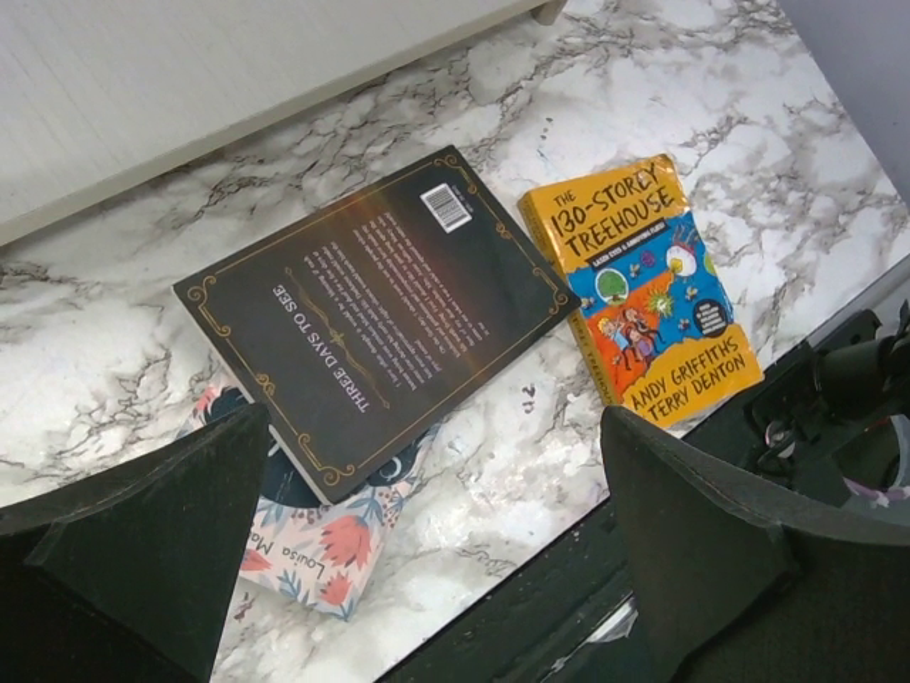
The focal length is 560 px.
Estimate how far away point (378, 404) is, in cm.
32.0
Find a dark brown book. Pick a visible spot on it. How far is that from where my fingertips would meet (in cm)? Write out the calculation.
Where the fingertips would meet: at (434, 419), depth ≈ 14.9 cm
Dark brown book: at (367, 316), depth ≈ 33.2 cm
Ahead = object depth - fingertip depth = 33.2 - 14.9 = 18.3 cm
Right of the fingertips ≈ -4.8 cm
Down from the fingertips ≈ -3.8 cm
Total distance = √(ahead² + right² + down²) = √(18.3² + (-4.8)² + (-3.8)²) = 19.3 cm
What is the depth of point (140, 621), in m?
0.088
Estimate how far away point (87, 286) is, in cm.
31.7
